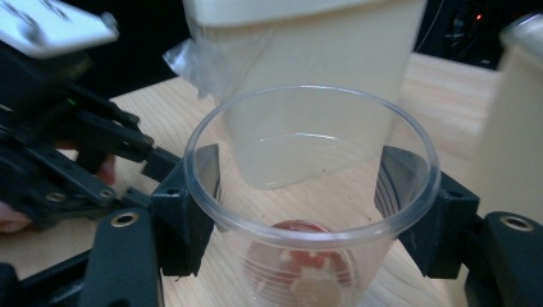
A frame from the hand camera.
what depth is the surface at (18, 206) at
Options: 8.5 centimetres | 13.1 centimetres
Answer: 13.1 centimetres
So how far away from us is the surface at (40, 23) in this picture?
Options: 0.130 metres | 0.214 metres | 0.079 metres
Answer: 0.130 metres
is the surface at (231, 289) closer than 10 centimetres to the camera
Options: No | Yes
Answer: No
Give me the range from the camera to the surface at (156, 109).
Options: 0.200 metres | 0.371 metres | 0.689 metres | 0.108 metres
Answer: 0.371 metres
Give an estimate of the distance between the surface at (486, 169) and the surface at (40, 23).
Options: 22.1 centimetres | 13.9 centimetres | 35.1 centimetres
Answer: 22.1 centimetres
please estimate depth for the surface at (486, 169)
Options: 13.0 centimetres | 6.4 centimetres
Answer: 13.0 centimetres
